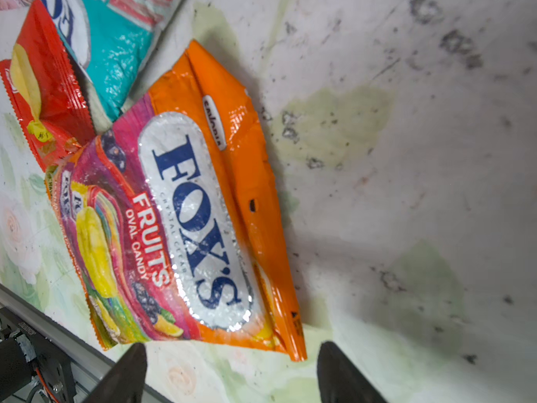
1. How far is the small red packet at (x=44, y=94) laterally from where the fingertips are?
11.8 cm left.
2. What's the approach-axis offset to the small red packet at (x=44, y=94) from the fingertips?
Approximately 10.9 cm.
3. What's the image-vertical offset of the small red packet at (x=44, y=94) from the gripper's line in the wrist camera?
Roughly 7.3 cm up.
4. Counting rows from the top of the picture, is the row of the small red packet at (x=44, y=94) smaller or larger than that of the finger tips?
The row number is smaller for the small red packet at (x=44, y=94).
